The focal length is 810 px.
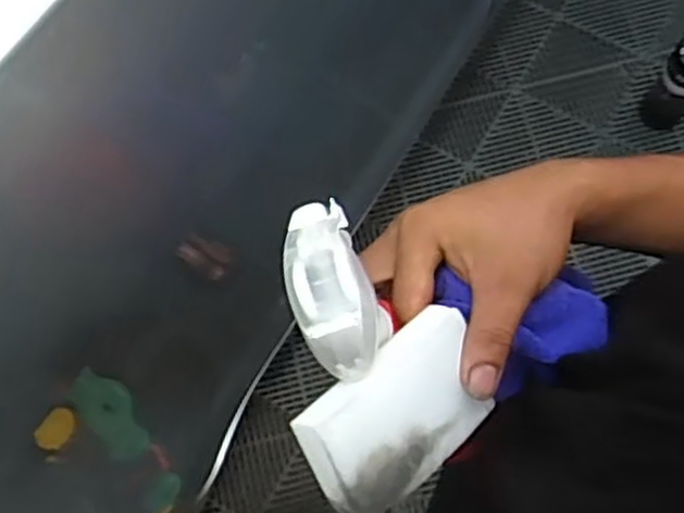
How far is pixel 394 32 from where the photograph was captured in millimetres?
1247

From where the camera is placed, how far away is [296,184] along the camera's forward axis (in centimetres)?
126.9

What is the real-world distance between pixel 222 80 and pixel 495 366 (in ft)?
2.799

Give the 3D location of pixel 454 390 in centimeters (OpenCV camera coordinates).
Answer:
(5.5, 6.6, 39.5)

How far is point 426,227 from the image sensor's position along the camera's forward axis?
409 mm

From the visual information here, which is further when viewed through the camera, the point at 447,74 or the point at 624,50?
the point at 624,50

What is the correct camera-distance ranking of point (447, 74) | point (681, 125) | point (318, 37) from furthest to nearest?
1. point (681, 125)
2. point (447, 74)
3. point (318, 37)

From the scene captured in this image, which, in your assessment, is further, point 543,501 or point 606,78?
point 606,78

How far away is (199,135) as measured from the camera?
1.199 metres

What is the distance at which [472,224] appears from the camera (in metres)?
0.410

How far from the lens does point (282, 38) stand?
45.31 inches

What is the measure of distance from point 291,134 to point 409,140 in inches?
8.62

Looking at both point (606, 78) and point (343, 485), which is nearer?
point (343, 485)

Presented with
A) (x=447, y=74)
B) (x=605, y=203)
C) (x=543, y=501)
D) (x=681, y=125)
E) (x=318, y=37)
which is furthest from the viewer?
(x=681, y=125)

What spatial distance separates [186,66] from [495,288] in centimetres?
82.1

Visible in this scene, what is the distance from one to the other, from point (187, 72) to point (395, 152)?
1.259ft

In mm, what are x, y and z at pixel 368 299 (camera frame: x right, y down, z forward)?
(12, 20, 376)

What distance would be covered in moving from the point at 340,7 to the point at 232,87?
197 millimetres

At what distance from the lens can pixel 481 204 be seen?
16.45 inches

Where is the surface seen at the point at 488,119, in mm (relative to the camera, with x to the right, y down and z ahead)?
(292, -274, 1604)

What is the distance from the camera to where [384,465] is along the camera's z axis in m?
0.365

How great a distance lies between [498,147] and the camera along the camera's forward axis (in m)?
1.601

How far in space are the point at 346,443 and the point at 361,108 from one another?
38.58 inches
